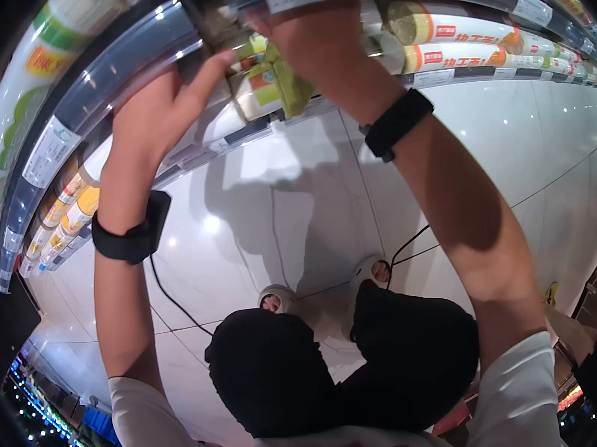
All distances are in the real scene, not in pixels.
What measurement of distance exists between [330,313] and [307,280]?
14.2 cm

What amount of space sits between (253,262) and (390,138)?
1.665 feet

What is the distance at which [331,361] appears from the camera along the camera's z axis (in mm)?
749

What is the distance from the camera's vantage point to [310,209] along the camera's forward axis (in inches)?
21.55

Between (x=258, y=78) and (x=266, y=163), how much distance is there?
0.277 metres

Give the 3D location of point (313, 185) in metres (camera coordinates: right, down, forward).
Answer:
(0.034, -0.087, 0.528)

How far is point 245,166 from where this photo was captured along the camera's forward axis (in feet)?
1.675

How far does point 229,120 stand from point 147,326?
268mm

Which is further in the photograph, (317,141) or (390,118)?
(317,141)

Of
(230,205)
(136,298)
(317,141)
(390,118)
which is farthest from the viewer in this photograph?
(230,205)

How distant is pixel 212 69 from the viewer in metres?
0.145

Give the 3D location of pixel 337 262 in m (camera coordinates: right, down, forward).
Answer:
(0.103, 0.105, 0.597)

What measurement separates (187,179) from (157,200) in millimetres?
333

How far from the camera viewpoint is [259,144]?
497 millimetres

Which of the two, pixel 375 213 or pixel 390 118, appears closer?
pixel 390 118

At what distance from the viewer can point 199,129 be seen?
0.257 meters

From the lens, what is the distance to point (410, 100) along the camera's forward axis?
139 millimetres

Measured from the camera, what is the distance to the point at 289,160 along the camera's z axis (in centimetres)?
50.9

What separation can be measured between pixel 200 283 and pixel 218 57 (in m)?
0.617

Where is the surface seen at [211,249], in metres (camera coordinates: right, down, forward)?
(-0.236, 0.070, 0.585)

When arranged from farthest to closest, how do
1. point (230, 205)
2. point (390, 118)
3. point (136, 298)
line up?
point (230, 205), point (136, 298), point (390, 118)

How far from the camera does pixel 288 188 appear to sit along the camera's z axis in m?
0.530
